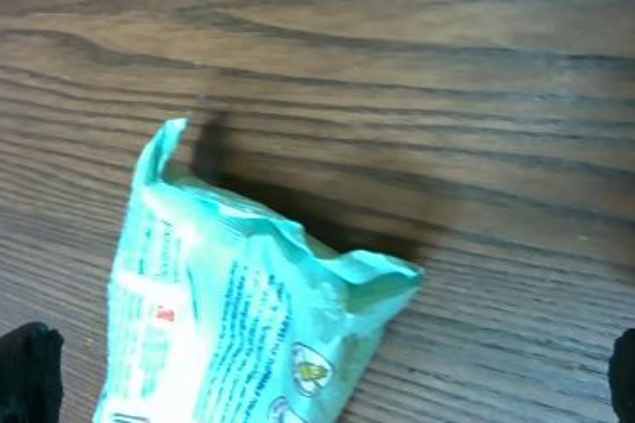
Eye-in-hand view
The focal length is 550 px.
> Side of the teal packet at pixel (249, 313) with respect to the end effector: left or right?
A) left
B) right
A
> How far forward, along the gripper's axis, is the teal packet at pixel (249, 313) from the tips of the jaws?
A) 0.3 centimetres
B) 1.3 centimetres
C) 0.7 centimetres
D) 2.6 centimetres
D
